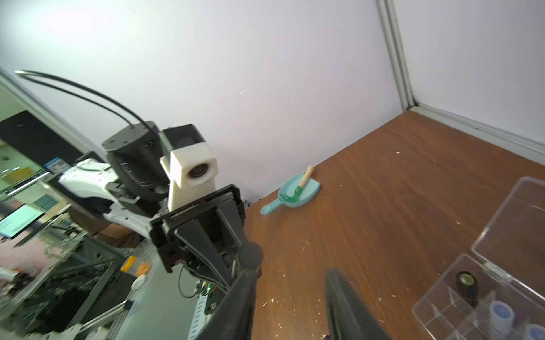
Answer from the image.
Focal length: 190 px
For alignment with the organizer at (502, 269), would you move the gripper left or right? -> Relative to the gripper, the organizer at (502, 269) is on the right.
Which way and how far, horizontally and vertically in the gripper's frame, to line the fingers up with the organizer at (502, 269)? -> The alignment correction needed for the organizer at (502, 269) in the gripper's own frame is 316 mm right and 153 mm down.
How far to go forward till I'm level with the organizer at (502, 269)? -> Only counting the approach direction, the organizer at (502, 269) is forward of the fingertip plane by 122 mm.
